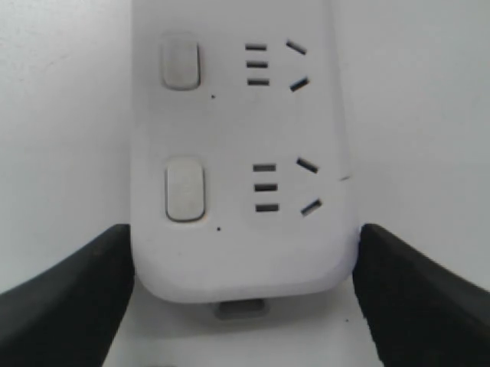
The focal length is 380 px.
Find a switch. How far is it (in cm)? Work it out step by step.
Position in the image: (184, 177)
Edge pixels: (184, 157), (185, 221)
Span in pixels = √((185 - 184)² + (221 - 157)²) = 64 px
Physical span ≈ 1.9 cm
Depth = focal length · physical span / span in pixels = 380 · 1.9 / 64 = 11.3 cm
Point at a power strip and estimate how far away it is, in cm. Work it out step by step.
Position in the image: (243, 213)
Edge pixels: (132, 151), (347, 151)
Span in pixels = 347 - 132 = 215 px
Physical span ≈ 6.8 cm
Depth = focal length · physical span / span in pixels = 380 · 6.8 / 215 = 12.0 cm
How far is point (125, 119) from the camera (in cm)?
14.6
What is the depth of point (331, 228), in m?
0.116
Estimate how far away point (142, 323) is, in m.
0.103
